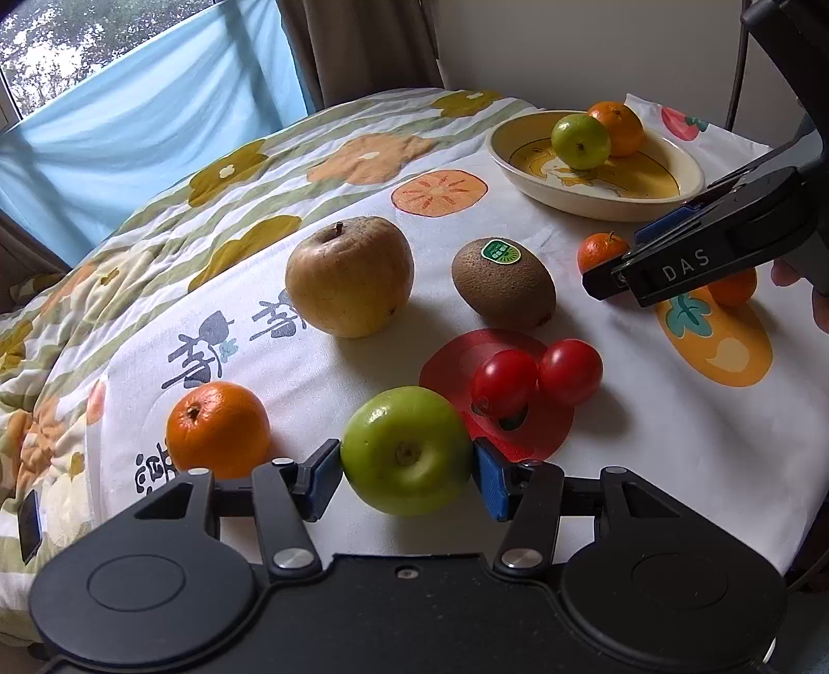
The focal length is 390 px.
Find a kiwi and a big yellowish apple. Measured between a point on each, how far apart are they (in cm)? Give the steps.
Kiwi: pixel (504, 284), depth: about 19.2 cm
Big yellowish apple: pixel (350, 275), depth: about 19.2 cm
Gap across the image: about 7.9 cm
Depth gap = 19.2 - 19.2 = 0.0 cm
Total distance = sqrt(gap across the image^2 + depth gap^2) = sqrt(7.9^2 + 0.0^2) = 7.9 cm
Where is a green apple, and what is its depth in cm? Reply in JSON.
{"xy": [407, 450], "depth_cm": 13.0}
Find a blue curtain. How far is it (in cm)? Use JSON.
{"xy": [145, 135], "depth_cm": 100.1}
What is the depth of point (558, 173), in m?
0.297
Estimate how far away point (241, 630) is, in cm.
4.3
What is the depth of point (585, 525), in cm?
13.9
